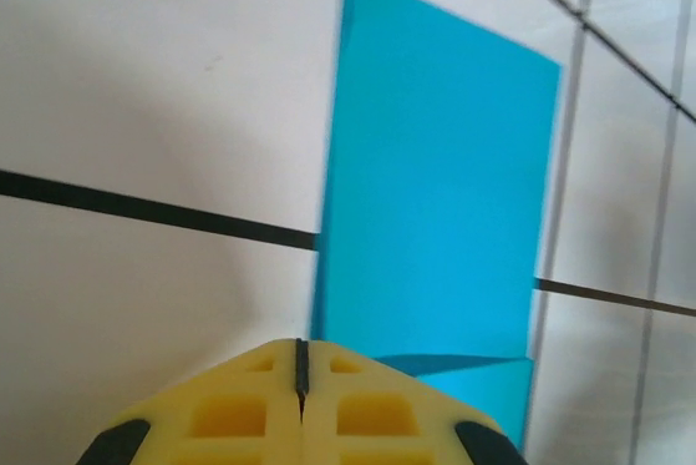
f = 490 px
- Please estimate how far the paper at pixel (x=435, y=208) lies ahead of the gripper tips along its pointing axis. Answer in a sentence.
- Moving straight along its axis, the tool tip reaches the level of the paper at pixel (x=435, y=208) after 5.2 cm.
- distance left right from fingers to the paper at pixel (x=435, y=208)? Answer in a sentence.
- The left/right displacement of the paper at pixel (x=435, y=208) relative to the tool tip is 3.7 cm to the right.
